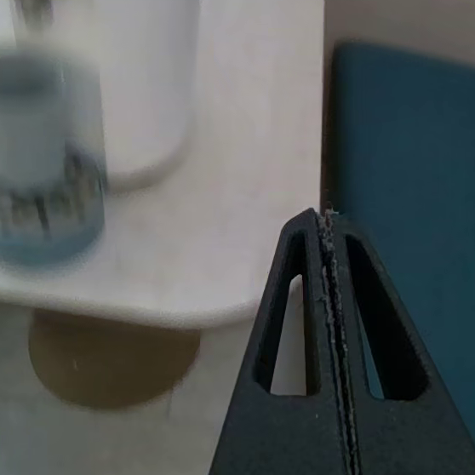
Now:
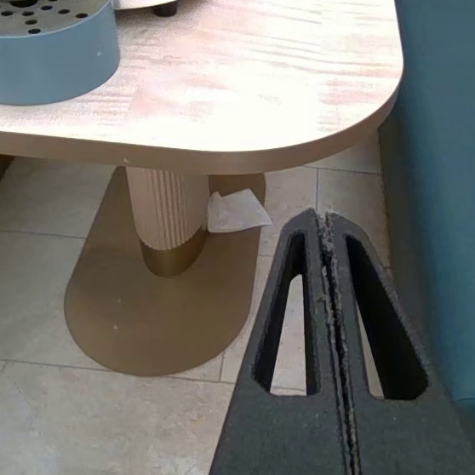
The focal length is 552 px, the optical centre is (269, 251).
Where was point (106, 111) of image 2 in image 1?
[93, 272]
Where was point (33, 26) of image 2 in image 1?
[43, 215]
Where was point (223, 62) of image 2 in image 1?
[183, 225]
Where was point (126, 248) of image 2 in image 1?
hidden
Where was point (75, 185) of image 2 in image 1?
hidden
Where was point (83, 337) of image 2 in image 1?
[45, 371]
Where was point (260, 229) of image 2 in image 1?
hidden
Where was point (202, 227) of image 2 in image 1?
hidden
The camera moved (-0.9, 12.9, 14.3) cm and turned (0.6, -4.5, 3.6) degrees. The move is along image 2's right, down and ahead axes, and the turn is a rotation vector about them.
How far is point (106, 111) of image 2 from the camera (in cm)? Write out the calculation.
Match in image 1: (93, 272)
Lens distortion: small
Without the rotation = (93, 272) rotated by (-0.6, 4.5, -3.6) degrees = (141, 287)
Shift in y = 287 - 111 = 176 px
Pixels from centre = 287 - 251 = 36 px
Depth = (focal length * move down - pixels from centre * move ahead) / shift = (552 * 12.9 - 36 * 14.3) / 176 = (7120.8 - 514.8) / 176 = 6606 / 176 = 37.5 cm
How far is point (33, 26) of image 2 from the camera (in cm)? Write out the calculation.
Match in image 1: (43, 215)
Lens distortion: small
Without the rotation = (43, 215) rotated by (-0.6, 4.5, -3.6) degrees = (91, 234)
Shift in y = 234 - 26 = 208 px
Pixels from centre = 234 - 251 = -17 px
Depth = (focal length * move down - pixels from centre * move ahead) / shift = (552 * 12.9 - (-17) * 14.3) / 208 = (7120.8 - (-243.1)) / 208 = 7363.9 / 208 = 35.4 cm
